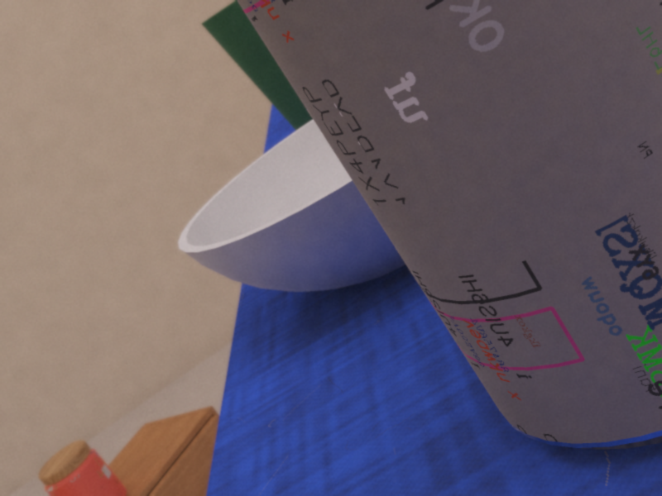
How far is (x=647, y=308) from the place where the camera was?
137 millimetres

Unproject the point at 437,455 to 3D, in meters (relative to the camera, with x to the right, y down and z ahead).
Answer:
(0.020, 0.039, 0.184)

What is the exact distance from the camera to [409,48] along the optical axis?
12.8cm

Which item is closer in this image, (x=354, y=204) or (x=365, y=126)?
(x=365, y=126)

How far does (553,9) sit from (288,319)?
7.54 inches

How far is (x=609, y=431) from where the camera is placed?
5.83 inches

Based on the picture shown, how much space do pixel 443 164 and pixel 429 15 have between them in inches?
0.83

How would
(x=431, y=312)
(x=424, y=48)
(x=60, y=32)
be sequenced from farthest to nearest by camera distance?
1. (x=60, y=32)
2. (x=431, y=312)
3. (x=424, y=48)

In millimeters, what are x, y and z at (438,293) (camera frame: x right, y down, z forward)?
(17, 7, 156)

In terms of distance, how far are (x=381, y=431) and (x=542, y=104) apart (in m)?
0.098

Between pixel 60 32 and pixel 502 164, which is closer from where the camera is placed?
pixel 502 164

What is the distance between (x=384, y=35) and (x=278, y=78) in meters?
0.315

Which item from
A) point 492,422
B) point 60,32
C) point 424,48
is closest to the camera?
point 424,48

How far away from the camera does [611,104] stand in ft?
0.419

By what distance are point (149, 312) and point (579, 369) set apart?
3.132m

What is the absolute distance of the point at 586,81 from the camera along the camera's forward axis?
12.7 cm

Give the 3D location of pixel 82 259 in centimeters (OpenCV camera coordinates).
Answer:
(-79.5, 3.6, 313.0)

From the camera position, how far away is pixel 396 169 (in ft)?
0.463

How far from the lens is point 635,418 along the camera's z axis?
0.475 ft

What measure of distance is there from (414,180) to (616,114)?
0.029 m

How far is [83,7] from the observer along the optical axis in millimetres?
2995

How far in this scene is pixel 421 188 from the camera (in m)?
0.140
